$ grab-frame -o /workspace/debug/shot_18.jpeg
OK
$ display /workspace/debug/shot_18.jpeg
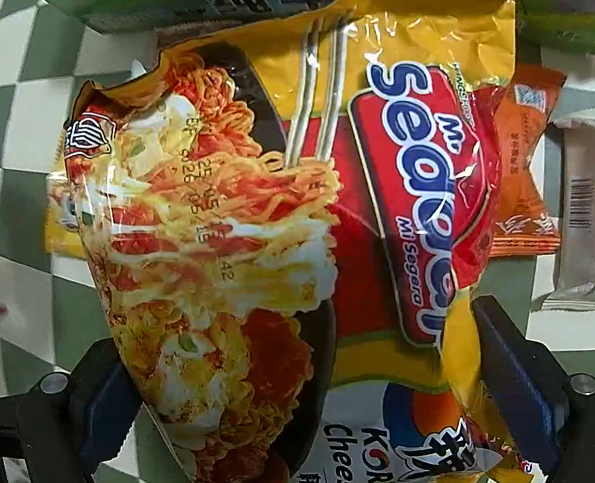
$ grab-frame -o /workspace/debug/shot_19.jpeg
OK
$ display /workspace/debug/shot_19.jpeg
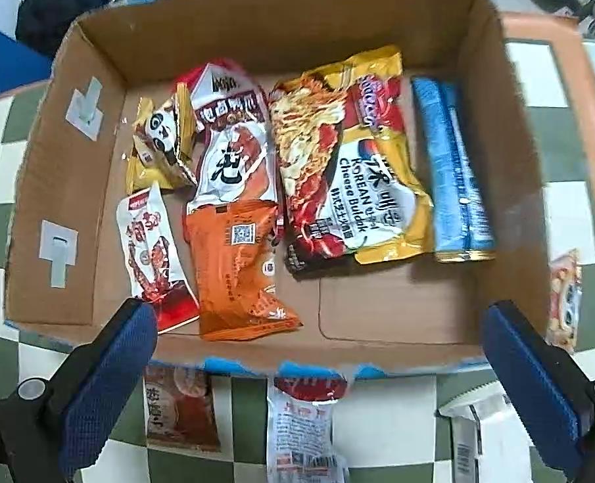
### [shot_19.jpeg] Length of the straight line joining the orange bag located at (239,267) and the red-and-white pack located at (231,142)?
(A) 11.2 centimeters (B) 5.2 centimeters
(A)

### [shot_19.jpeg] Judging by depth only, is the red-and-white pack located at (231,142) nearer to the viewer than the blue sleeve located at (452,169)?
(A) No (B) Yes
(A)

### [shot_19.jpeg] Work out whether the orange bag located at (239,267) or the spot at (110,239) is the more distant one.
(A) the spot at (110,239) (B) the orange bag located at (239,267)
(A)

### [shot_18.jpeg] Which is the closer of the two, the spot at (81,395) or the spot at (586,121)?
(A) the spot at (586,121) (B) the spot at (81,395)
(B)

